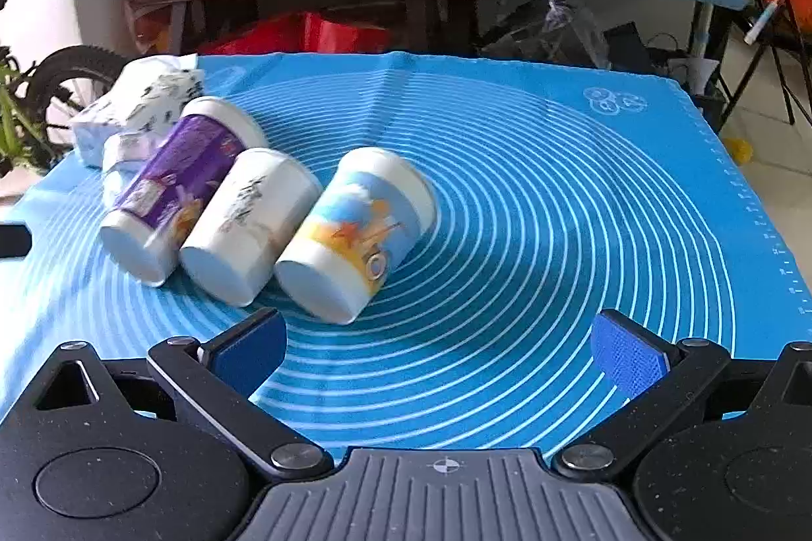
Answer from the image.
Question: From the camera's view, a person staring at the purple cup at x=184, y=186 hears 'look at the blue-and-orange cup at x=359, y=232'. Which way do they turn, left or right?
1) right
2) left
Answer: 1

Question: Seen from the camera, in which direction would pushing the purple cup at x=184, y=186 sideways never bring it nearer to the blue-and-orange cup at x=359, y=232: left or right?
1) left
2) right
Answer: 1

